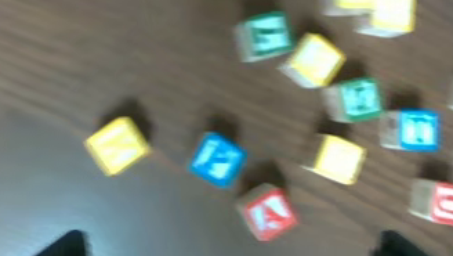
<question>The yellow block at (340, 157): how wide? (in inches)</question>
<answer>1.4</answer>
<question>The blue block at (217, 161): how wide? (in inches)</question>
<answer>1.3</answer>
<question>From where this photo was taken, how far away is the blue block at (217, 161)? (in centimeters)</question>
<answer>32.4</answer>
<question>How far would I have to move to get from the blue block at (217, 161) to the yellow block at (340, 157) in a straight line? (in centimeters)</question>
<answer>9.4</answer>
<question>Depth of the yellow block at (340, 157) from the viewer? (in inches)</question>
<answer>13.4</answer>
